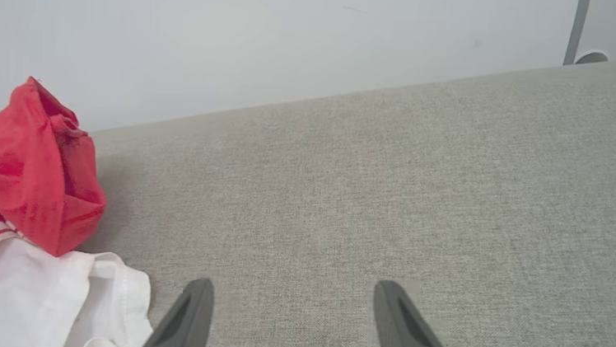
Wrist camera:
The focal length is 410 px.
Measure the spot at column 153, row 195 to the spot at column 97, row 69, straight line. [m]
Approximately 0.347 m.
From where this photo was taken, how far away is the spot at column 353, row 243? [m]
Approximately 0.228 m.
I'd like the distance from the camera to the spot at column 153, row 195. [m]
Approximately 0.293 m.
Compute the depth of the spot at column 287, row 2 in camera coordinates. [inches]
Approximately 19.7 in.
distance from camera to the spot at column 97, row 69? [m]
Approximately 0.551 m.
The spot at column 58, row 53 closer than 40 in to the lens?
Yes.
